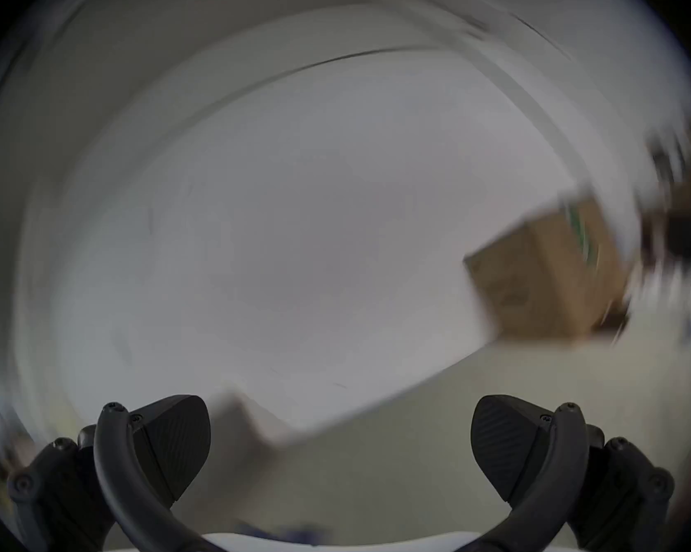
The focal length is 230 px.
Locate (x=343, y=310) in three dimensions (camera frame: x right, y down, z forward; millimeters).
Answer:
(-13, 185, 1241)

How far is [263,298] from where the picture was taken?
1.288 m

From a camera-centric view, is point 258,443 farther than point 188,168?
No

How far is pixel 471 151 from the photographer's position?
1.355m

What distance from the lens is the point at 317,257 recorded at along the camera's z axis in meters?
1.303

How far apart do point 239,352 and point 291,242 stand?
728mm

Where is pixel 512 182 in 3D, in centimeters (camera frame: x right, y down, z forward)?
(117.1, -67.0, 129.7)

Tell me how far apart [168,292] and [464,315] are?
6.320ft

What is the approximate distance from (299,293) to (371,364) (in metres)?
0.550

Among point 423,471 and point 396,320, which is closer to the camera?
point 423,471

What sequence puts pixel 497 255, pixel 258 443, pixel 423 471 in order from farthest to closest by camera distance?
1. pixel 258 443
2. pixel 497 255
3. pixel 423 471

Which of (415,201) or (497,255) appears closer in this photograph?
(497,255)

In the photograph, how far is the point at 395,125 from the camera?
1425 millimetres

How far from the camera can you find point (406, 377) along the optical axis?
3.752 feet

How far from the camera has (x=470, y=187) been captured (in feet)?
4.297

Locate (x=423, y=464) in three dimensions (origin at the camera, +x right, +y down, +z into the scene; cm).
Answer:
(20.6, 48.2, 45.1)

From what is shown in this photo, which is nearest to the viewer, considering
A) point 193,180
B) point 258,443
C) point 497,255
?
point 497,255

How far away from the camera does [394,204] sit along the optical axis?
4.340ft

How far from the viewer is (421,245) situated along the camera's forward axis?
1269mm

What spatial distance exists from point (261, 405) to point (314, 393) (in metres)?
0.349

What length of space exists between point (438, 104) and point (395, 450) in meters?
2.167

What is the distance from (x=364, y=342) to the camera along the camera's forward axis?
120.1cm

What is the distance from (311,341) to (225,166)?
4.547 feet
